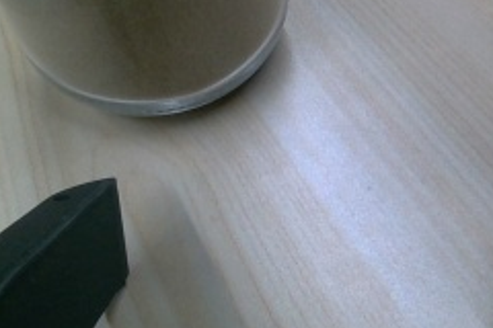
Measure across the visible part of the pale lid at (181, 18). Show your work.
Real span ≈ 8.0 cm
Edges: (9, 18), (284, 18)
Span in pixels = 284 − 9 = 275 px
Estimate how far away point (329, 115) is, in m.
0.15
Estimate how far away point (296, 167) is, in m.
0.14
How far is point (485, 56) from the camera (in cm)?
16.0
